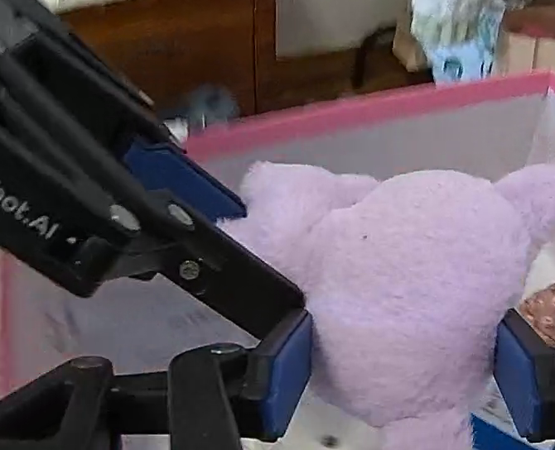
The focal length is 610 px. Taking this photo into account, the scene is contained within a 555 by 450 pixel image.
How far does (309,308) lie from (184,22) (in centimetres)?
97.3

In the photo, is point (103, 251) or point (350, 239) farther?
point (350, 239)

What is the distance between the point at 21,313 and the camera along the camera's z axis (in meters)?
0.22

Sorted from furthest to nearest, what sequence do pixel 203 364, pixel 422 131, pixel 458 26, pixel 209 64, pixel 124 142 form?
pixel 209 64 > pixel 458 26 > pixel 422 131 > pixel 124 142 > pixel 203 364

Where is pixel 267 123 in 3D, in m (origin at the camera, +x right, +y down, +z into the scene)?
(-0.005, -0.045, 0.276)

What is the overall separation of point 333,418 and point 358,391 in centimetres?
12.6

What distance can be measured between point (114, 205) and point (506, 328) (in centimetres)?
8.7

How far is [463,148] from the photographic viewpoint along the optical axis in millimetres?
323

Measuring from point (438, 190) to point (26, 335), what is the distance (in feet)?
0.54

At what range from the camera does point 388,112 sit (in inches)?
11.49

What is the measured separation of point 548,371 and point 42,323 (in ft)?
0.68

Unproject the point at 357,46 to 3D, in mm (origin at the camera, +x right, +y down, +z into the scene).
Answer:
(204, -473, 1585)

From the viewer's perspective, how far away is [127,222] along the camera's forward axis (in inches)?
4.91

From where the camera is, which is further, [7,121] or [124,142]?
[124,142]

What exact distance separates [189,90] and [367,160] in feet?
2.87

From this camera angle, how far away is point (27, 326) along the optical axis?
0.23 meters

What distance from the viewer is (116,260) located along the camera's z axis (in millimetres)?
126

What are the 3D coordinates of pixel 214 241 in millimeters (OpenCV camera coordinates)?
(-16, 4, 151)

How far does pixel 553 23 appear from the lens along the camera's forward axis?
105.1cm

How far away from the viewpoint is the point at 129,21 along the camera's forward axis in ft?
3.30

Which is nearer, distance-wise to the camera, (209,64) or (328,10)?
(209,64)

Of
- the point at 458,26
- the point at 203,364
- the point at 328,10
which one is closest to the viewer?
the point at 203,364

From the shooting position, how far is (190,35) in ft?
3.46
